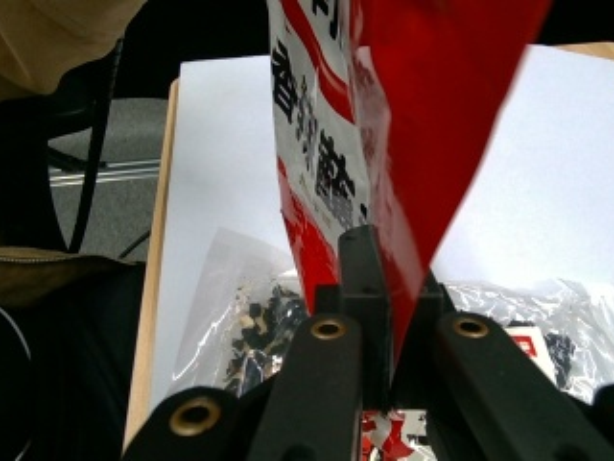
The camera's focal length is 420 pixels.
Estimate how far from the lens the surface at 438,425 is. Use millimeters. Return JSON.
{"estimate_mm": 74}
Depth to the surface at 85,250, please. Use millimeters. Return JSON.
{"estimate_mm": 1172}
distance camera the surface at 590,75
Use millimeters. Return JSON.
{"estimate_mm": 446}
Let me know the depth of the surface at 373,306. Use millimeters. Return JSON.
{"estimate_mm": 78}
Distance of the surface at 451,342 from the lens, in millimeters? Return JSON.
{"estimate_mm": 66}
